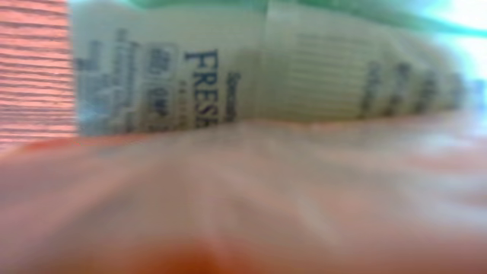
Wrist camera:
Prompt: Give the two-axis move, ignoring depth, that centers the gripper on the pale green crinkled plastic packet. Use cm. Roughly is fine.
Response: left 3 cm; up 5 cm

Prompt: How deep is the pale green crinkled plastic packet relative to the fingertips, in the gripper's pointing direction? Use cm. Roughly is fine.
Response: 7 cm

